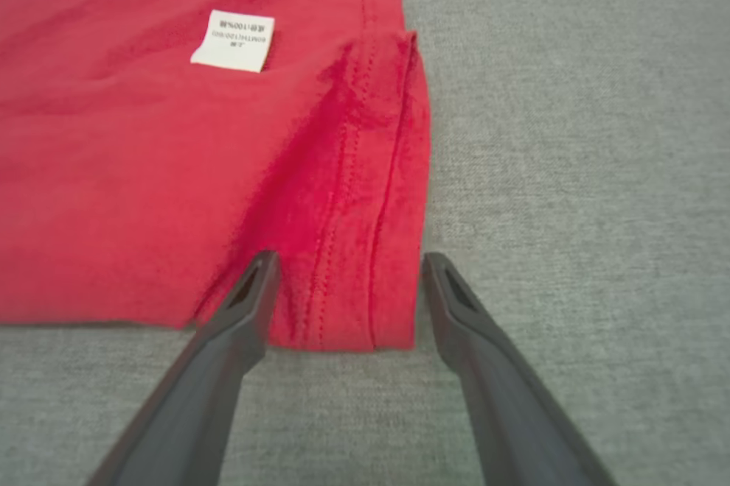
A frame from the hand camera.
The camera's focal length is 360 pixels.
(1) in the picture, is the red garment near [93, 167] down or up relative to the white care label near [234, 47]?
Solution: down
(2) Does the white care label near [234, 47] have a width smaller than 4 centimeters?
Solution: yes
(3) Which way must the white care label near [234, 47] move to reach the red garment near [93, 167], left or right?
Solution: left
